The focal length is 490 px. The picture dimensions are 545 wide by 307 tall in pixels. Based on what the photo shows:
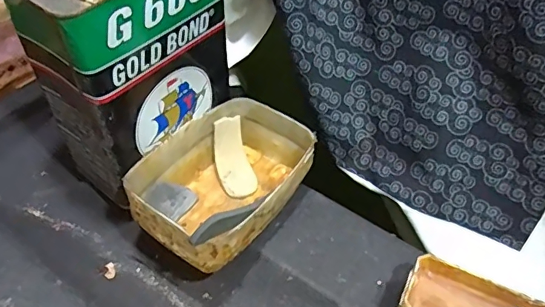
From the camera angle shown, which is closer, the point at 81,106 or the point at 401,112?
the point at 81,106

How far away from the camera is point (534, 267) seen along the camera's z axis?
0.539 meters

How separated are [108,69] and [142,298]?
222mm

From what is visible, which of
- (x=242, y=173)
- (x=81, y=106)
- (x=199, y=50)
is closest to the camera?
(x=81, y=106)

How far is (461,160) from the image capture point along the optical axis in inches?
21.21

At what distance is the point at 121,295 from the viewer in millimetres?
469

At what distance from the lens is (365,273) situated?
1.538ft

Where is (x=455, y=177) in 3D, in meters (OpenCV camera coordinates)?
(0.205, 0.026, 0.544)

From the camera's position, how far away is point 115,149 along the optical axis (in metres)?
0.448

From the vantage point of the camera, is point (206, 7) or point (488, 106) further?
point (488, 106)

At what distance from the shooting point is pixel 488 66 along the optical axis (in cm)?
49.6

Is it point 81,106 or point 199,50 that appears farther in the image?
point 199,50

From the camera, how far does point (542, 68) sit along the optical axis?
448mm

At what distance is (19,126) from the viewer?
1.944 ft

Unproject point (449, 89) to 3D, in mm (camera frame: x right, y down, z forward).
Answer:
(192, -69, 525)

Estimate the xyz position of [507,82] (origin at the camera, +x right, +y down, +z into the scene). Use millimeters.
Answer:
(237, -72, 487)

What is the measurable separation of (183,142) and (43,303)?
19.7 centimetres

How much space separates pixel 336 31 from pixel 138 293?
1.185 ft

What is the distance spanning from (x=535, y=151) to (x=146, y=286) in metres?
0.417

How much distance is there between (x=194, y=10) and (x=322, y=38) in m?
0.185

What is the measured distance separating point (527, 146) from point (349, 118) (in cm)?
19.7

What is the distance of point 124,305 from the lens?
457mm

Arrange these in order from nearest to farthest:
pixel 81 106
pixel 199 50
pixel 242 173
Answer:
pixel 81 106
pixel 199 50
pixel 242 173
